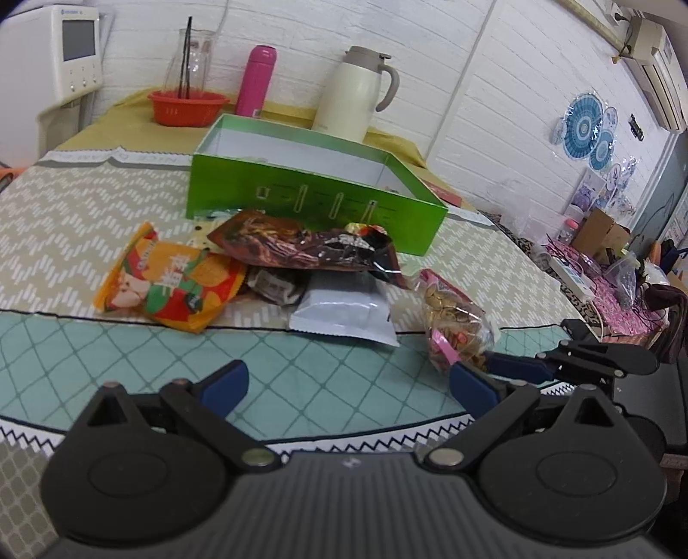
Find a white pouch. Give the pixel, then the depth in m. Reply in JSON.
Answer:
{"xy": [344, 312], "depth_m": 0.225}

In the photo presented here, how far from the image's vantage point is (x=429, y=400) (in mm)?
213

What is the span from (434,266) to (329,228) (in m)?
0.14

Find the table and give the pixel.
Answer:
(65, 223)

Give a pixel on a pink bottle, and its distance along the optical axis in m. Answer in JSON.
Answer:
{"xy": [256, 81], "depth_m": 0.565}

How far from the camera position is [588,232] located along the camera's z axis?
127.6 cm

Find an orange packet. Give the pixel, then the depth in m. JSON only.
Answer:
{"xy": [168, 283], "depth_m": 0.185}

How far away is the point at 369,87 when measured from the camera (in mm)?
625

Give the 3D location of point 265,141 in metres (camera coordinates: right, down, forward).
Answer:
(-0.133, -0.216, 0.433)

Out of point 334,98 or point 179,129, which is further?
point 334,98

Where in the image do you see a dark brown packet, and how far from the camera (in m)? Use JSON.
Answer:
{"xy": [301, 244], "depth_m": 0.240}

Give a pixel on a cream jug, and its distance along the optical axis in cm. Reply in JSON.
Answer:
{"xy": [357, 94], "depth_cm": 62.6}

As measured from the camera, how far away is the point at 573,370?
17.6cm

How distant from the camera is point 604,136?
3.380 ft

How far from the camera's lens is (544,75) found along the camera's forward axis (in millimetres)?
788

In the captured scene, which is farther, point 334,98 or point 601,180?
point 601,180

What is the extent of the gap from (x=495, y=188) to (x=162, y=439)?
122.1 cm

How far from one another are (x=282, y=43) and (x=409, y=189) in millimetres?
528

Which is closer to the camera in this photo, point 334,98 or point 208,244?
point 208,244

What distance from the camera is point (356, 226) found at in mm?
320

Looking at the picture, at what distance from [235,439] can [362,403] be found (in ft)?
0.46

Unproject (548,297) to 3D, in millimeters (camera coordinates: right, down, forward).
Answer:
(310, 20, 446)

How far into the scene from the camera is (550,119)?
916mm
